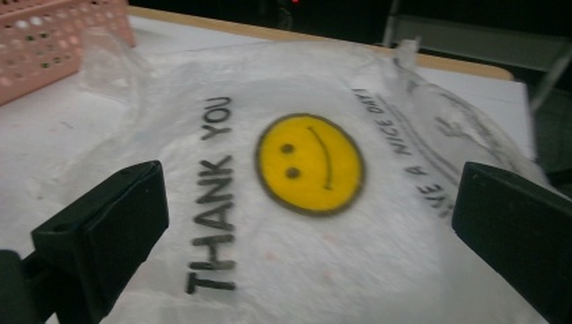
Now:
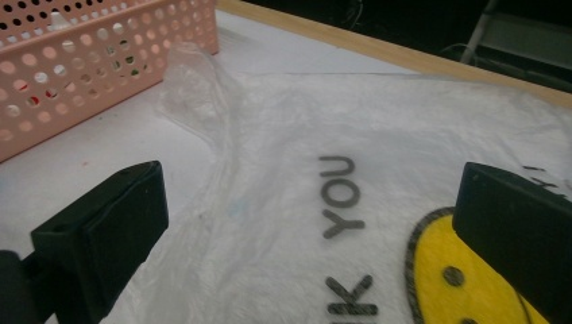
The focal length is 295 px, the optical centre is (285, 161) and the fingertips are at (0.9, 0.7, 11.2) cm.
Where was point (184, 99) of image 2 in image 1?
[101, 75]
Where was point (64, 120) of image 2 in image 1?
out of view
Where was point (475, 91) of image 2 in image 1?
[325, 47]
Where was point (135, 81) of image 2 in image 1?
[58, 67]
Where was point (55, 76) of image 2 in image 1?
out of view
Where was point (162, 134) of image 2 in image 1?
[84, 102]
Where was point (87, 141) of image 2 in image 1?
[17, 112]
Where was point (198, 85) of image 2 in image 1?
[111, 61]
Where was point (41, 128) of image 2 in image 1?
out of view
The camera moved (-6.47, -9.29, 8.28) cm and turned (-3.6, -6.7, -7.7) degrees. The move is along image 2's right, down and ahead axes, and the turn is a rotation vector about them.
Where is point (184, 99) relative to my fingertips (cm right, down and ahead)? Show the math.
In image 1: (101, 75)
Lens distortion: small
Without the rotation = (101, 75) rotated by (3.6, 6.7, 7.7) degrees = (156, 40)
Shift in y = 40 - 99 = -59 px
Pixels from centre = 40 - 161 = -121 px
Depth = (focal length * move down - pixels from centre * move ahead) / shift = (295 * (-9.29) - (-121) * 8.28) / (-59) = (-2740.55 - (-1001.88)) / (-59) = -1738.67 / (-59) = 29.5 cm
Right of the camera = (x - centre x) * depth / focal length = (184 - 285) * 29.5 / 295 = -10.1 cm
Down from the camera = (y - centre y) * depth / focal length = (99 - 161) * 29.5 / 295 = -6.2 cm
From the fingertips = (right, down, depth) - fingertips = (-10.1, -6.2, 29.5) - (0.9, 0.7, 11.2) = (-11.0, -6.9, 18.3) cm
Between the fingers? no
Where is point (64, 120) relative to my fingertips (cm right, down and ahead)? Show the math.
In image 1: out of view, so can't triangulate
Depth: about 26.4 cm
Right of the camera: about -20.1 cm
Down from the camera: about -3.7 cm
From the fingertips = (right, down, depth) - fingertips = (-20.1, -3.7, 26.4) - (0.9, 0.7, 11.2) = (-21.0, -4.4, 15.2) cm
Between the fingers? no
